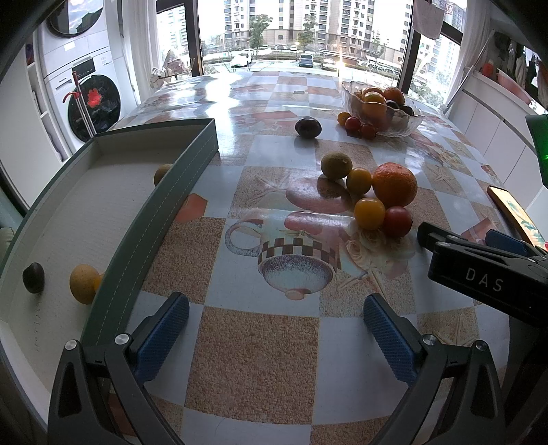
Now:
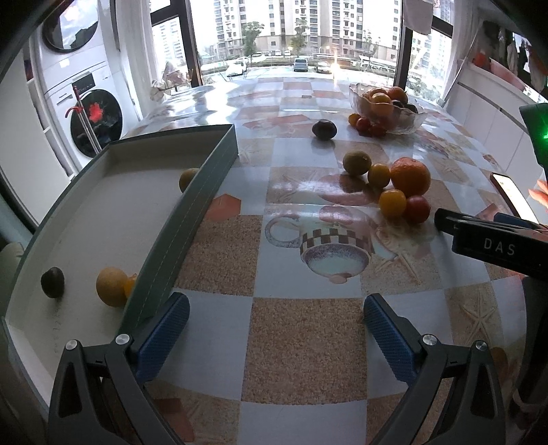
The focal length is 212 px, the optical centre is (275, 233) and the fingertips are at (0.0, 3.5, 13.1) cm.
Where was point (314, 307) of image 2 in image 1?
[264, 323]
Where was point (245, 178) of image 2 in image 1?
[216, 177]
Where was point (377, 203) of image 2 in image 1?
[352, 212]
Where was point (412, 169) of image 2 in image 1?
[396, 176]
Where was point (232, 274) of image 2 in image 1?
[187, 280]
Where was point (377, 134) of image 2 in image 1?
[367, 135]
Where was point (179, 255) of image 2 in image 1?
[147, 255]
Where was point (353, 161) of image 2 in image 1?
[331, 164]
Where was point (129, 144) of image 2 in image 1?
[113, 137]
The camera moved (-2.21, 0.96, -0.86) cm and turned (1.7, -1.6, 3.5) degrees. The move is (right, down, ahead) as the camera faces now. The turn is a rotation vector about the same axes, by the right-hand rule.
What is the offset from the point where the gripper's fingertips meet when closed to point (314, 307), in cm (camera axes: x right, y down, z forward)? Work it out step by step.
In image 1: (264, 323)
Lens distortion: too large to triangulate
Estimated depth ≈ 11.4 cm
Right of the camera ≈ 2.2 cm
Down from the camera ≈ 4.2 cm
Offset = (right, down, depth) - fingertips = (2.2, 4.2, 11.4) - (0.0, 3.5, 13.1) = (2.2, 0.7, -1.7) cm
Between the fingers? maybe
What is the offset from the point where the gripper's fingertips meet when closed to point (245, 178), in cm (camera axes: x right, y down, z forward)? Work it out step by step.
In image 1: (216, 177)
Lens distortion: too large to triangulate
Estimated depth ≈ 18.7 cm
Right of the camera ≈ -2.7 cm
Down from the camera ≈ -5.1 cm
Offset = (right, down, depth) - fingertips = (-2.7, -5.1, 18.7) - (0.0, 3.5, 13.1) = (-2.7, -8.6, 5.6) cm
Between the fingers? no
